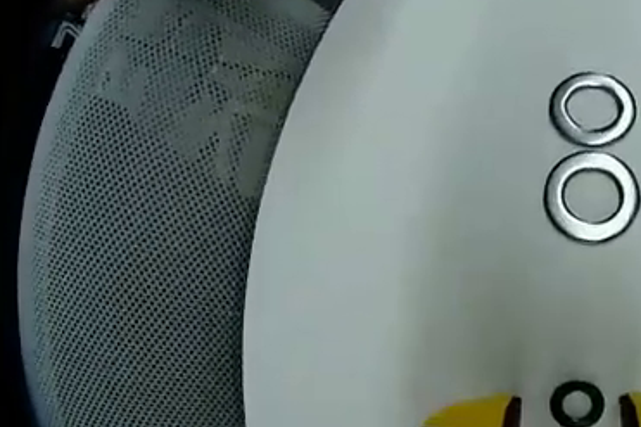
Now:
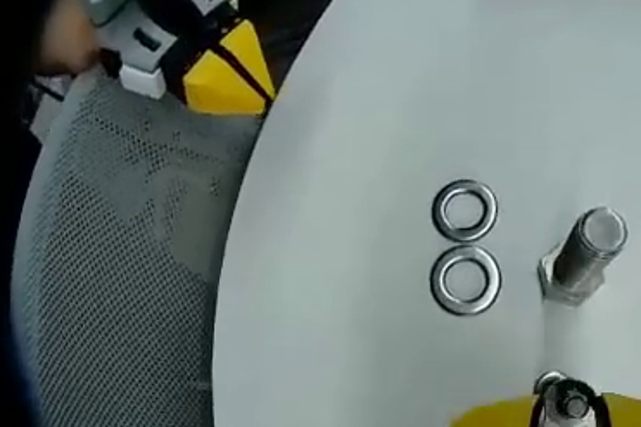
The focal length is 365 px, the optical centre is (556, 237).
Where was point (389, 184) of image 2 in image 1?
[492, 72]
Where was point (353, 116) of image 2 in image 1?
[445, 2]
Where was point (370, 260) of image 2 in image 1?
[462, 163]
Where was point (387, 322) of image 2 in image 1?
[481, 244]
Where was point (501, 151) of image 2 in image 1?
[637, 45]
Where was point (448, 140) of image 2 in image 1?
[569, 28]
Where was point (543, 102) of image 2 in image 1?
out of view
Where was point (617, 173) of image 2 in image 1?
out of view
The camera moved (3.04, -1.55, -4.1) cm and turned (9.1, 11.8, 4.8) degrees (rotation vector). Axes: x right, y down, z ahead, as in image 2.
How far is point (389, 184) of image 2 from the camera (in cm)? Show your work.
Same point in image 1: (492, 72)
Lens distortion: too large to triangulate
Estimated depth: about 19.1 cm
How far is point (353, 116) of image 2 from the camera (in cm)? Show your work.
Same point in image 1: (445, 2)
Lens distortion: too large to triangulate
Estimated depth: about 20.4 cm
